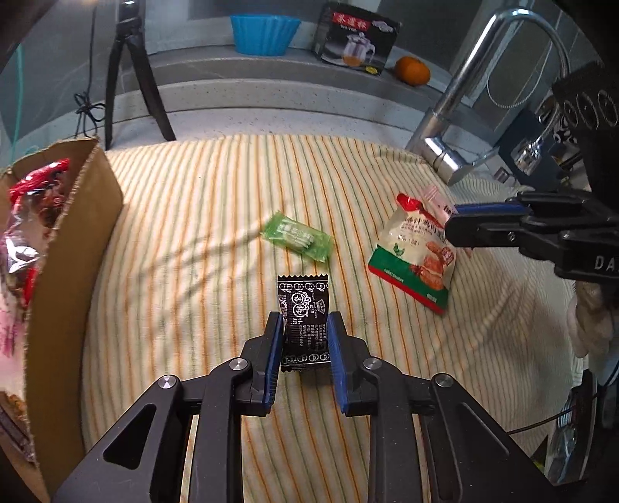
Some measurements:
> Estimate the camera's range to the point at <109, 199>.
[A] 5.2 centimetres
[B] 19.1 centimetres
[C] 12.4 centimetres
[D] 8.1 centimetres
C
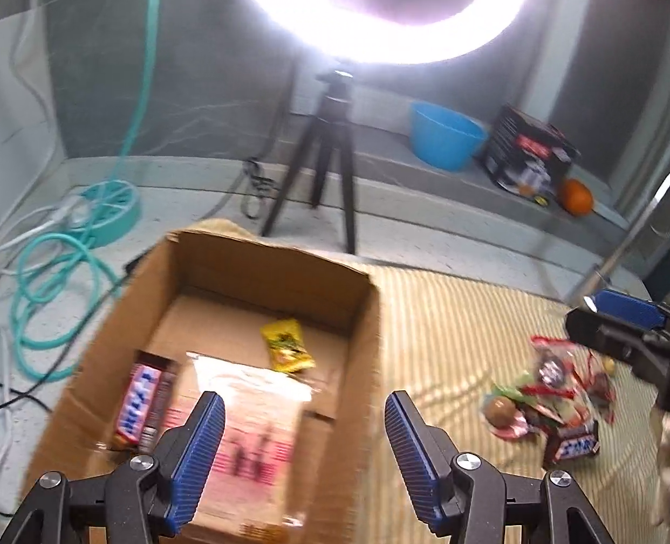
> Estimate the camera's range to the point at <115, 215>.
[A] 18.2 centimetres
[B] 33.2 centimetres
B
